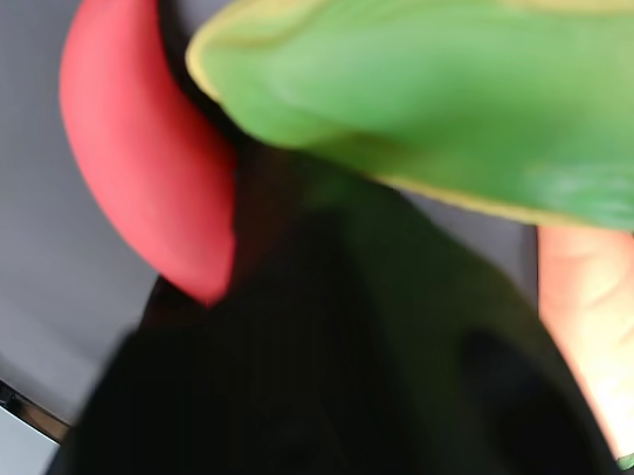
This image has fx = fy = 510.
viewer distance to the spot at (18, 276) (centimetres) ... 18.6
front-most of the spot at (43, 247), the spot at (13, 454) ... spot at (43, 247)
3D dist the spot at (49, 261) to the spot at (43, 247) (centimetres) ... 0.8
less depth (the spot at (84, 297) vs the spot at (33, 218)) ... spot at (33, 218)
the spot at (92, 288) distance to camera (centimetres) ... 17.7
range to the spot at (49, 261) (centimetres) ... 17.1
